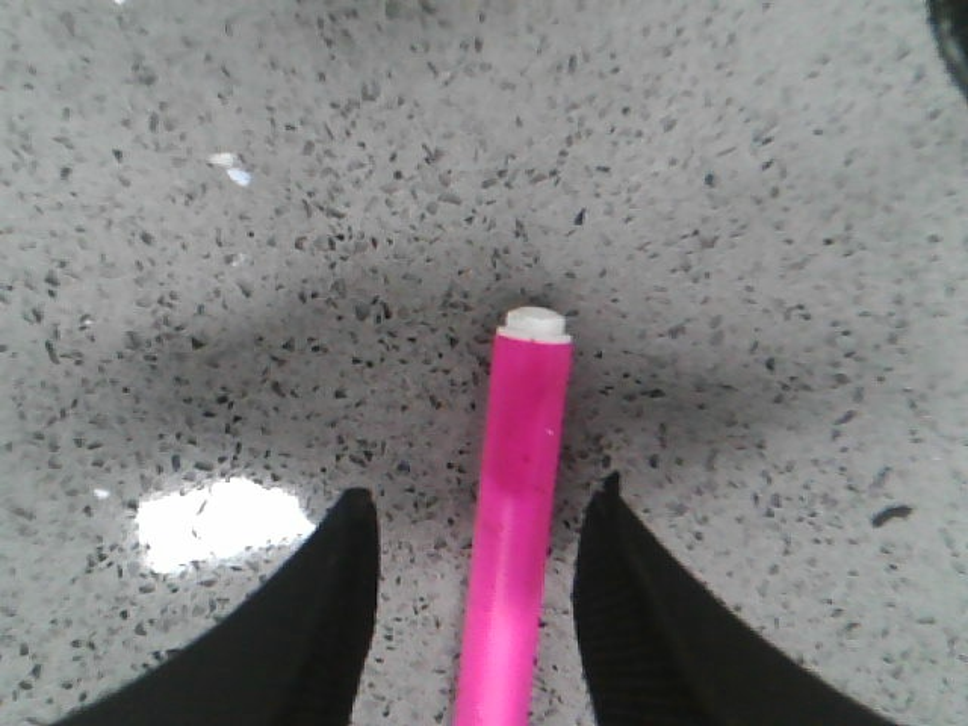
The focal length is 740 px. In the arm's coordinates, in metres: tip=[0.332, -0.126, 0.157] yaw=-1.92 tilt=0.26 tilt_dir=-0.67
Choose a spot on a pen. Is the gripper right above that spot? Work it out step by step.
Pen: at (519, 513)
Spot straight below the gripper: (460, 460)
Offset right in the picture ≈ 0.011 m
Offset up in the picture ≈ -0.008 m
Picture right, in the arm's axes = (cos(yaw), sin(yaw)) = (cos(-1.92), sin(-1.92)) = (-0.342, -0.940)
Picture up, in the arm's axes = (-sin(yaw), cos(yaw)) = (0.940, -0.342)
Move = offset right × picture right + offset up × picture up = 0.011 × (-0.342, -0.940) + (-0.008) × (0.940, -0.342) = (-0.011, -0.008) m
Target = tip + move = (0.332, -0.126) + (-0.011, -0.008) = (0.321, -0.134) m
Distance to move = √((-0.011)² + (-0.008)²) = 0.014 m
Lined up (within 0.02 m)? 0.014 < 0.02, so yes
